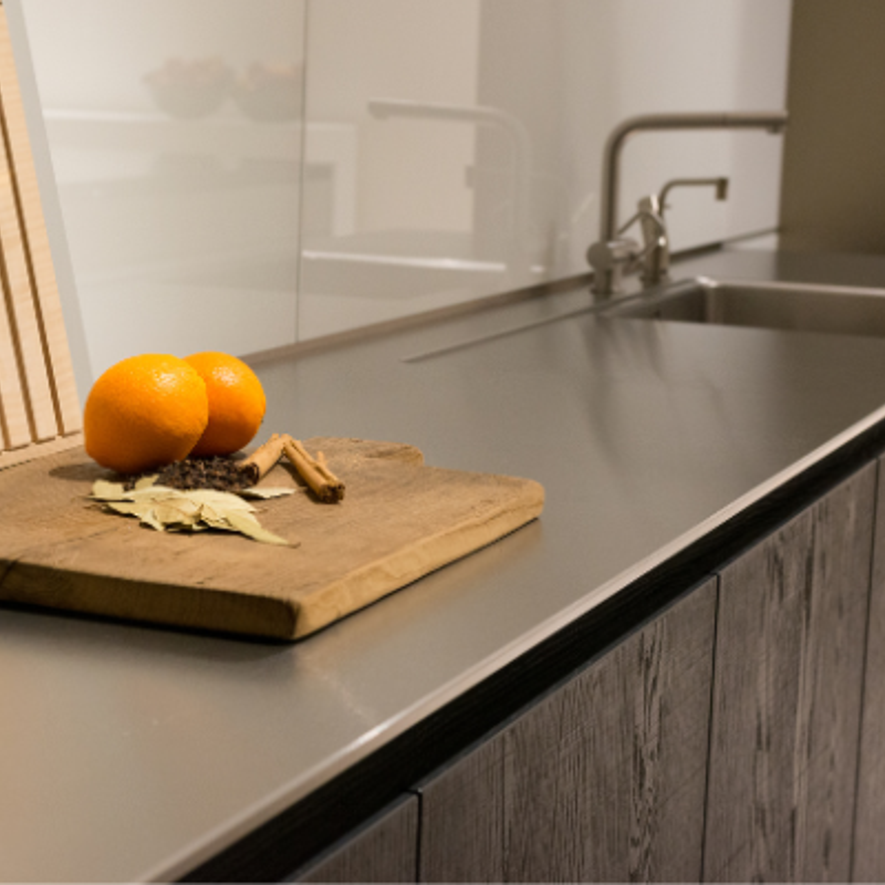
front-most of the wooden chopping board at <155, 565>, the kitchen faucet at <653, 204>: The wooden chopping board
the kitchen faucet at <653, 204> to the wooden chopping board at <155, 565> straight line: 178.7 centimeters
